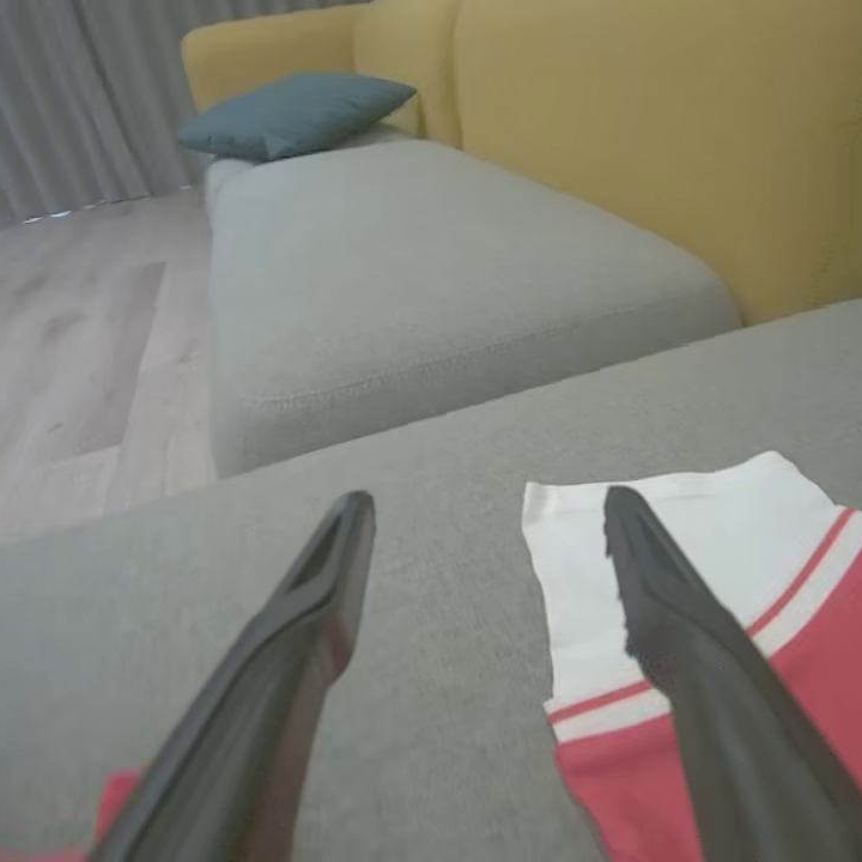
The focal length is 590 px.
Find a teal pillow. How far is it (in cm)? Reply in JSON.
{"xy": [311, 109], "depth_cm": 138.8}
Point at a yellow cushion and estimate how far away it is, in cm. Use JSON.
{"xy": [806, 133], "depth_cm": 53.9}
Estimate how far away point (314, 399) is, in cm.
51.1
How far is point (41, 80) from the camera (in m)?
2.612
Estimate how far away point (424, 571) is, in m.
0.271
